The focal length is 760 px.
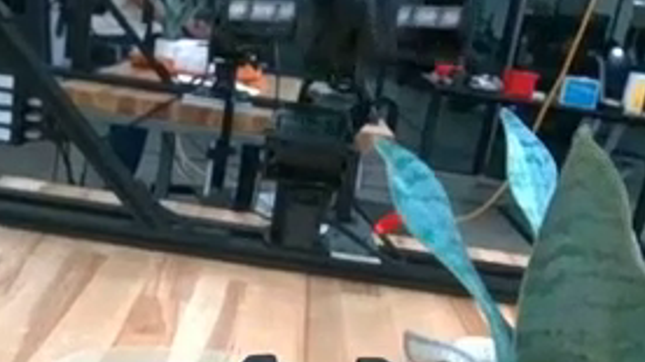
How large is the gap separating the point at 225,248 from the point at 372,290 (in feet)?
0.474

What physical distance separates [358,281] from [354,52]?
0.797 feet

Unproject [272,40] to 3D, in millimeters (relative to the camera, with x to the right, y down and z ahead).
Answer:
(-40, -105, 592)

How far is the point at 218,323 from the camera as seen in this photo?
58.3 cm

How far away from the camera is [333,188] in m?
0.737

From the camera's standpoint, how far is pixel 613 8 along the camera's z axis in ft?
13.190

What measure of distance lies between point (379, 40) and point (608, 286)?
0.405 meters

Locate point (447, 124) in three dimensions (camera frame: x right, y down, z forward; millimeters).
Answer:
(637, -282, 4074)

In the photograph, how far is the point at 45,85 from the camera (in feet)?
2.369

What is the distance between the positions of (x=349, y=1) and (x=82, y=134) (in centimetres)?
32.7

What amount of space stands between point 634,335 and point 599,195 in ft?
0.140

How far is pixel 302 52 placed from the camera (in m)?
0.581

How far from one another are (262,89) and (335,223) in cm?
105.8

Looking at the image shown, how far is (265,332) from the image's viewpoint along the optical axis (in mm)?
578

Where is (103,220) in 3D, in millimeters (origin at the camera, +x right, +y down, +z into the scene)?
(-216, 39, 737)

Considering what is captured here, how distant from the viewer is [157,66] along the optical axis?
200.0 cm

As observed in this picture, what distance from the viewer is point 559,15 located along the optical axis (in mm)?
4004

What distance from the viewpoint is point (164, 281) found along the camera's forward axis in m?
0.647
